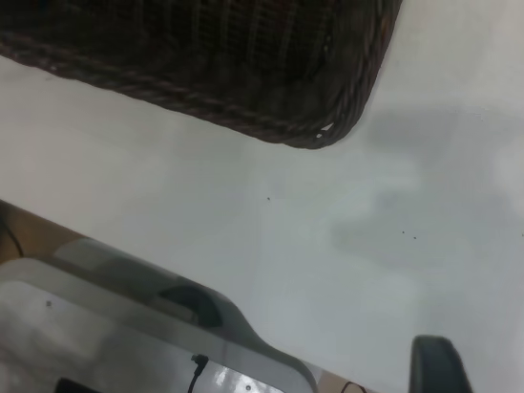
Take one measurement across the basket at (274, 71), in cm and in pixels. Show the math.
Actual size: about 19.3 cm
Edges: (55, 74), (376, 74)
Size in the image = 376 - 55 = 321 px
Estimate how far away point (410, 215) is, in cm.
44.1
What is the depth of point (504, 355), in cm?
45.1
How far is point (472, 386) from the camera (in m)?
0.457
